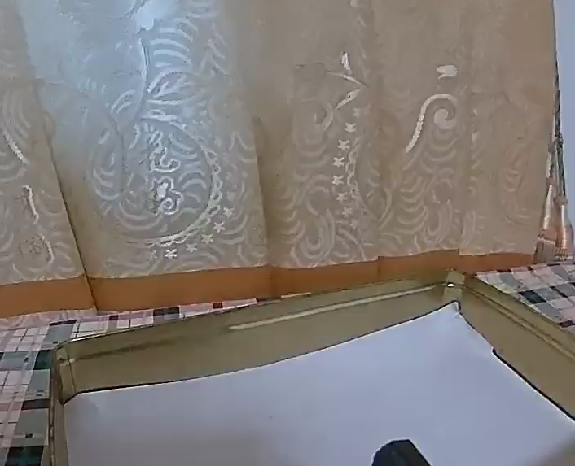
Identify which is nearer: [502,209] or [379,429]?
[379,429]

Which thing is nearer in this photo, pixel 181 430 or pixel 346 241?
pixel 181 430

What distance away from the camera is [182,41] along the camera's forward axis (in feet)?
1.061

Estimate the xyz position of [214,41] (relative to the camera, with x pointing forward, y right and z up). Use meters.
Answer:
(0.330, -0.045, 0.134)

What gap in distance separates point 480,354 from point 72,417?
0.881 ft

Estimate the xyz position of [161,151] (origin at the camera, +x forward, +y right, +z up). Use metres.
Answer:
(0.351, -0.089, 0.060)

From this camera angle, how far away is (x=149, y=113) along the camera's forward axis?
338mm

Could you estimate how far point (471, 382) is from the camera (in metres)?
0.299

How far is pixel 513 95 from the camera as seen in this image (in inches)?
16.50

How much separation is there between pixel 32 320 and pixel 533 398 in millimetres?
380

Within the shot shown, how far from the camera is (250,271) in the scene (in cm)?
40.9

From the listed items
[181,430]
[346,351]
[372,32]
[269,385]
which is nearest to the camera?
[181,430]

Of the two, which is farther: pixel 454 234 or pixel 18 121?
pixel 454 234

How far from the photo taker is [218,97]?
0.347 meters

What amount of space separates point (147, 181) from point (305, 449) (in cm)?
22.1

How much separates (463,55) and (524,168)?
13.3 centimetres

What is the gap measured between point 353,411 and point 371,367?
0.045 meters

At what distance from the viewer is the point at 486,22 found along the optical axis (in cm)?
38.4

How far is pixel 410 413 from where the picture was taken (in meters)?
0.272

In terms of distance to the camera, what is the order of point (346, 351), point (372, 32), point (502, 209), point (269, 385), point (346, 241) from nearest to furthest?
point (269, 385) < point (346, 351) < point (372, 32) < point (346, 241) < point (502, 209)

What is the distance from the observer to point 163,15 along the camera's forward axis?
1.034 feet

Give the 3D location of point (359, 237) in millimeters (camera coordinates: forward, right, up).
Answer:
(428, 62, -3)

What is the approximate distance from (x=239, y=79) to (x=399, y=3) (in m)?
0.144
